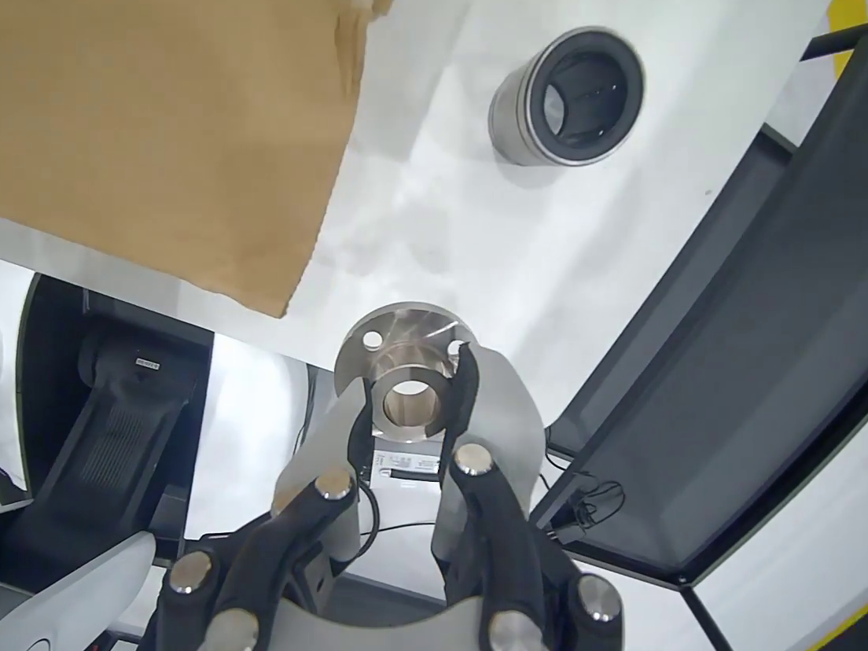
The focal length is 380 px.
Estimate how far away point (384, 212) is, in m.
0.239
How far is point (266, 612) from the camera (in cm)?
6.1
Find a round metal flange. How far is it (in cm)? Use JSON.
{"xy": [405, 346], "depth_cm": 12.5}
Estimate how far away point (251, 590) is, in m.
0.065
